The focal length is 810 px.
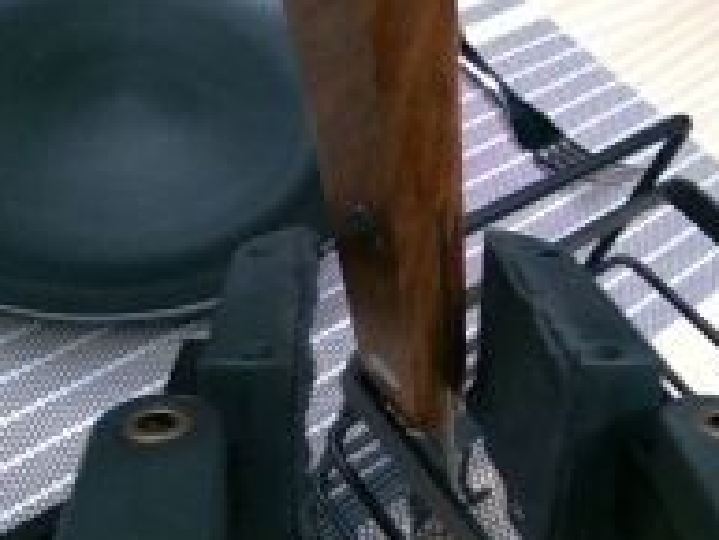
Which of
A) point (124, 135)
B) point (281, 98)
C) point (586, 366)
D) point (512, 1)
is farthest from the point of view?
point (512, 1)

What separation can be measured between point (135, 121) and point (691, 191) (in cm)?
21.1

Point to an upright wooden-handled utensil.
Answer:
(374, 94)

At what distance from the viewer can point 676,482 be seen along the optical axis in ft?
0.221

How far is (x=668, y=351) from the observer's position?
0.291 meters

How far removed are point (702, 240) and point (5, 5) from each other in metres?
0.293

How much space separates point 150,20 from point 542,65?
0.175 metres

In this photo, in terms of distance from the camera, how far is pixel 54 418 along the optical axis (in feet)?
0.768

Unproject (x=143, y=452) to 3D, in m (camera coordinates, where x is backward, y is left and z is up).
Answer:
(-0.066, 0.018, -0.015)

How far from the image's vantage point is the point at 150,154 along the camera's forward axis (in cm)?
29.1

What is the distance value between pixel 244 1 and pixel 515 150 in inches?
5.11

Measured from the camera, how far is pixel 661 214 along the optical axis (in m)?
0.332

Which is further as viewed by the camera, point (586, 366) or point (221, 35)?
point (221, 35)

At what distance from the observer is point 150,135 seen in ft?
0.971

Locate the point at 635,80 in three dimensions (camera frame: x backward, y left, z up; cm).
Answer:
(-38.0, -12.8, 8.9)

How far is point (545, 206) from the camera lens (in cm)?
32.1

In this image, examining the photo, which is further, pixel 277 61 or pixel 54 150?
pixel 277 61

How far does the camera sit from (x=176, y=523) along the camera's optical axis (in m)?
0.059
